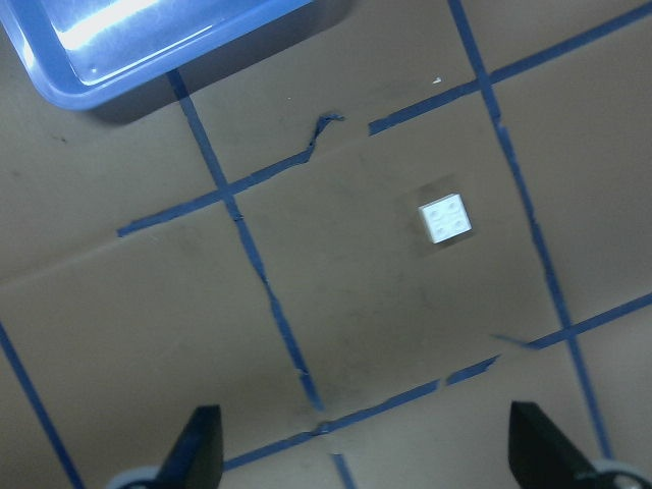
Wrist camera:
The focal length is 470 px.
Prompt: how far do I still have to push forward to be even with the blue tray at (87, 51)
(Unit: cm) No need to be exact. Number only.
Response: 26

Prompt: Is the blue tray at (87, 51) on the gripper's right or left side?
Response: left

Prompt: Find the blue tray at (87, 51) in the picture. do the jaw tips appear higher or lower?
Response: lower

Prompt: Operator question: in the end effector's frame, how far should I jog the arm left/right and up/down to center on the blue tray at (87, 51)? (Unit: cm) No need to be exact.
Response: 21 to the left; 19 up

